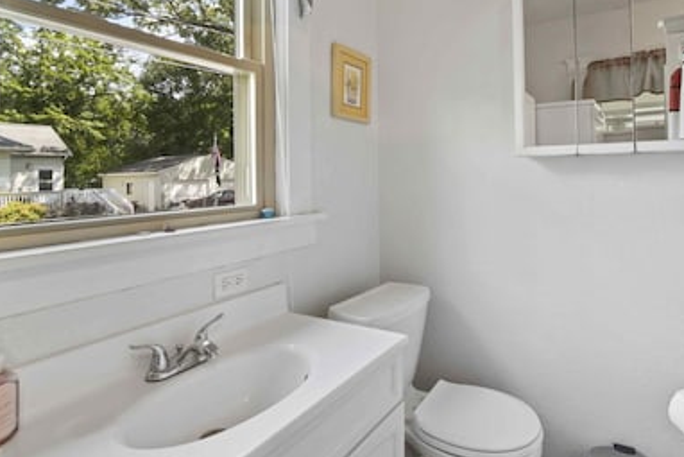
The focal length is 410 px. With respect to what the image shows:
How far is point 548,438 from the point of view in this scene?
1520mm

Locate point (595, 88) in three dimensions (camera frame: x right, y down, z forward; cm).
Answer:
(87, -47, 121)

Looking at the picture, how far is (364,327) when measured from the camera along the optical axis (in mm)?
1306

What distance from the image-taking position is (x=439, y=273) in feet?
5.61

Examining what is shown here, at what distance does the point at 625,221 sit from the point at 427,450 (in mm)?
965

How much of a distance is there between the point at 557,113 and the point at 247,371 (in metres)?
1.24

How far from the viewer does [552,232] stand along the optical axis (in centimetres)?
140

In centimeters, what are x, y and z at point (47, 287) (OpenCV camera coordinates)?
(-55, 10, 96)

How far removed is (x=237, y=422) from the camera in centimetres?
116

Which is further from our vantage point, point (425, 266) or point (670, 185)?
point (425, 266)

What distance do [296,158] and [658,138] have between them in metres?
1.19

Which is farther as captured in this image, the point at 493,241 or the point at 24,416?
the point at 493,241

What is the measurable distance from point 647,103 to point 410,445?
1.41 m

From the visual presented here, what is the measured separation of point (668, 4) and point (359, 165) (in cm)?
124

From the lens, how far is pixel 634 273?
1254mm

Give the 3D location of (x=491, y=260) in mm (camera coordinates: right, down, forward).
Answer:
(599, 120, 1563)

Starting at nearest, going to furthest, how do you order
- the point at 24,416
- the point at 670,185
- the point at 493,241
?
the point at 24,416
the point at 670,185
the point at 493,241

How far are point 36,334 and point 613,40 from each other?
66.4 inches

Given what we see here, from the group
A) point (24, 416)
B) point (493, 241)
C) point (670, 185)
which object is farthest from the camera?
point (493, 241)

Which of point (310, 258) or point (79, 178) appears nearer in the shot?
point (79, 178)

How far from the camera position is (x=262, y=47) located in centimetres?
138

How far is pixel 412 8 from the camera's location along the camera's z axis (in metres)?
1.62

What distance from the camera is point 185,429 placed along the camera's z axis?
3.53 feet
